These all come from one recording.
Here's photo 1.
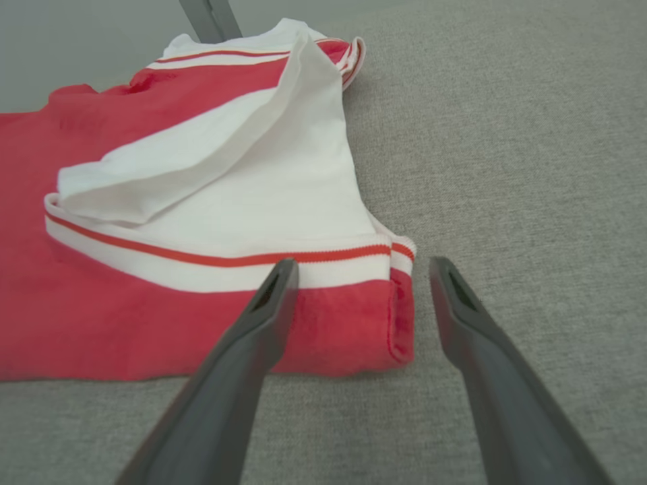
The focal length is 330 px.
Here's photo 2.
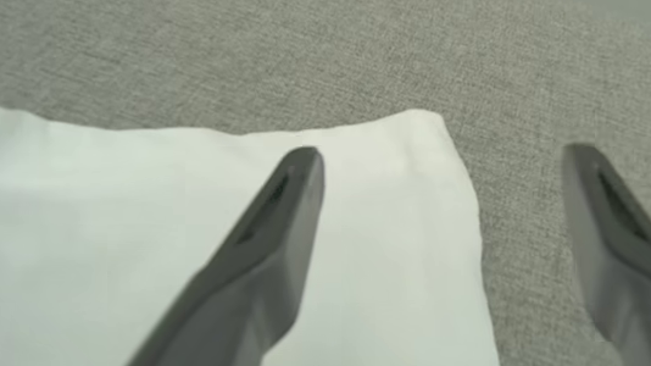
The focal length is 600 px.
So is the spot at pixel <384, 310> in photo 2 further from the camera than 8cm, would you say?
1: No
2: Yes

2

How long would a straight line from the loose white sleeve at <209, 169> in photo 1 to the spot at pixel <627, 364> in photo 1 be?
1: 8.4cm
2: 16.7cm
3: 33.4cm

2

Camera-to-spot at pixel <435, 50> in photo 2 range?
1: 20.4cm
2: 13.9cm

1

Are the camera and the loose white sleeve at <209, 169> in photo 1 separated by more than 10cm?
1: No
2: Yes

2

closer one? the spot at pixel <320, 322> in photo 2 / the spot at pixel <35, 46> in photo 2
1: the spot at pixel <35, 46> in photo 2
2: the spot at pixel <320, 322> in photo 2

2

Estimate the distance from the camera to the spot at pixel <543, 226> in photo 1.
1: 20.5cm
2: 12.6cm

2

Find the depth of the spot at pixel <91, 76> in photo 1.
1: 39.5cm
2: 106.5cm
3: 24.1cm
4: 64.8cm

4

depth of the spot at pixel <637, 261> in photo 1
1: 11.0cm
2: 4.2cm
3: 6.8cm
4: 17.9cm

1

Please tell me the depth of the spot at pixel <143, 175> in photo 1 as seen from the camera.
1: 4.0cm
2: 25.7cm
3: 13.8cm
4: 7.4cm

3

